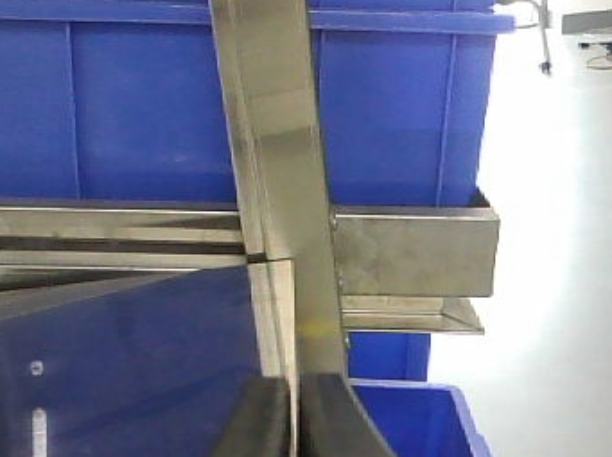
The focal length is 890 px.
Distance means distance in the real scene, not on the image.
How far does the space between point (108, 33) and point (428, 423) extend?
803mm

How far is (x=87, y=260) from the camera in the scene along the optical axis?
65.8 cm

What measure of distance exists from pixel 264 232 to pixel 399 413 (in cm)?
69.5

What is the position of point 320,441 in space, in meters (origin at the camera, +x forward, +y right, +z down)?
(0.101, 0.002, 0.024)

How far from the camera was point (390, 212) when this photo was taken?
69.6 cm

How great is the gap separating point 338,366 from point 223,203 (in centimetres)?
15.3

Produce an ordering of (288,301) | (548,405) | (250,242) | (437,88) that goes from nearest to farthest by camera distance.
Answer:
1. (288,301)
2. (250,242)
3. (437,88)
4. (548,405)

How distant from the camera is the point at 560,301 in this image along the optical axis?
2362mm

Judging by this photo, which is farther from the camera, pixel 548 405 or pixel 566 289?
pixel 566 289

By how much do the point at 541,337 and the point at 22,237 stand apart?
1.733 m

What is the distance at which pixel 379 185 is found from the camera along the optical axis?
2.383 feet

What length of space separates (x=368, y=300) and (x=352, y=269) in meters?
0.053

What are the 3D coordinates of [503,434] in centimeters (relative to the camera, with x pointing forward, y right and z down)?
(185.8, 40.9, 42.9)

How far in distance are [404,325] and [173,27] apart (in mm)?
306

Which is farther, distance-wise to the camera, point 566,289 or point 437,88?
point 566,289

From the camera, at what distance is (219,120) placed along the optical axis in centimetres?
69.3

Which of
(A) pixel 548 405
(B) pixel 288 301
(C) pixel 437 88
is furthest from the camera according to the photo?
(A) pixel 548 405

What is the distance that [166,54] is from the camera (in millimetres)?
671

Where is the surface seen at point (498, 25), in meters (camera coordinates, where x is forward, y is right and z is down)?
(0.667, 0.144, -0.152)

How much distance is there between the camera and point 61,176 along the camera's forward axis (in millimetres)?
707

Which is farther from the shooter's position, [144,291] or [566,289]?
[566,289]

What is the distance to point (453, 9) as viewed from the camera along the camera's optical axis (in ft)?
2.227

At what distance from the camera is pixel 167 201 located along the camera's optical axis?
27.25 inches
